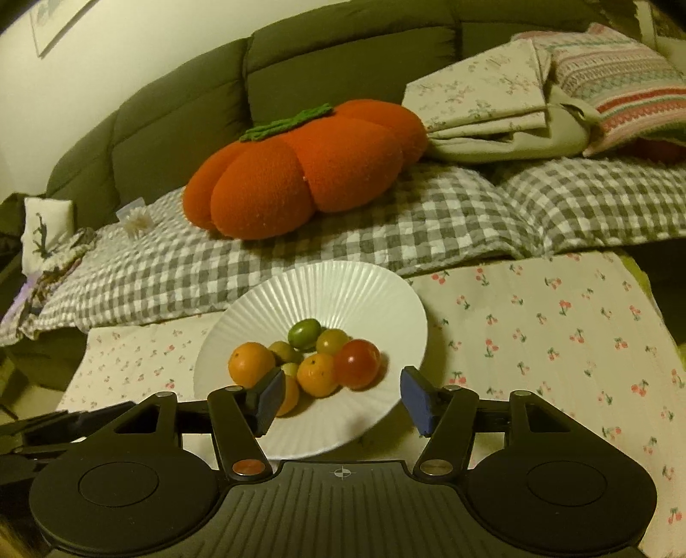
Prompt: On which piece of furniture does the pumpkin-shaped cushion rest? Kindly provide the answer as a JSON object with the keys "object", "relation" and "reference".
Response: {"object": "pumpkin-shaped cushion", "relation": "on", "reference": "sofa"}

Prompt: How far apart, point to point, are the red tomato seen at x=357, y=363 and the white ribbed plate seen at x=343, y=288?
Response: 10.9 cm.

Prompt: What's the depth of pixel x=564, y=73 in this frame?
Response: 32.5 cm.

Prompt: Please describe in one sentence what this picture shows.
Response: A robotic gripper is positioned before a white ribbed dish of small round produce on a table with a cherry-patterned cloth, with a cushioned green sofa in the background.

Prompt: So how far away from us is the large orange pumpkin cushion seen at x=300, y=172 in this picture?
Response: 32.0 cm.

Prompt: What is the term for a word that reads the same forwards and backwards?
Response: A palindrome.

Prompt: Say whether the red tomato seen at x=357, y=363 sits closer to the lens than the white ribbed plate seen at x=343, y=288 does. (yes/no)
Response: Yes.

